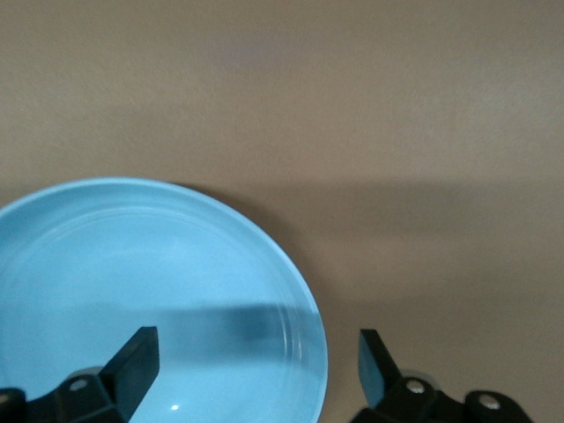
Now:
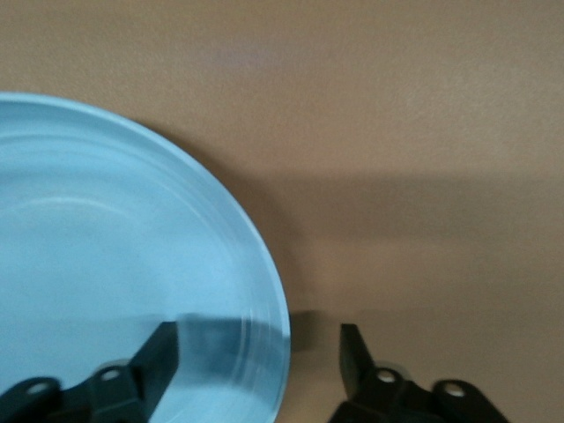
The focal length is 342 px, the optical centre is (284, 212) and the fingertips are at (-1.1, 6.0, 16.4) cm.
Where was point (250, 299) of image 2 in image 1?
[281, 291]
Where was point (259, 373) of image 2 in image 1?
[305, 350]
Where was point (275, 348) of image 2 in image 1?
[315, 331]
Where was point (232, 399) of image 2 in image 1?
[286, 374]
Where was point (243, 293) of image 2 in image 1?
[274, 287]
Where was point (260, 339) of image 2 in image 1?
[298, 322]
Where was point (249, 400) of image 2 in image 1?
[298, 374]
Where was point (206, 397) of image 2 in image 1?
[261, 373]
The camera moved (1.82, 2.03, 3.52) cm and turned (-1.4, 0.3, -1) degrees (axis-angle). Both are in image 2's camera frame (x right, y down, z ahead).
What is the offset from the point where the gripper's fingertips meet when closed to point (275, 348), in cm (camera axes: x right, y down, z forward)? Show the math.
Same point in image 1: (315, 331)
Lens distortion: small
Without the rotation = (315, 331) rotated by (1.4, -0.3, 1) degrees = (311, 322)
Disparity in x = 311 - 275 = 36 px
Pixels from centre = 311 - 284 = 27 px
Depth = (focal length × move right - pixels from centre × move ahead) / disparity = (342 × 1.82 - 27 × 3.52) / 36 = (622.44 - 95.04) / 36 = 527.4 / 36 = 14.6 cm
Right of the camera = (x - centre x) × depth / focal length = (275 - 284) × 14.6 / 342 = -0.4 cm
Down from the camera = (y - centre y) × depth / focal length = (348 - 212) × 14.6 / 342 = 5.8 cm
From the fingertips = (right, down, depth) - fingertips = (-0.4, 5.8, 14.6) - (-1.1, 6.0, 16.4) = (0.7, -0.2, -1.8) cm
Is that point where the fingertips would close? yes
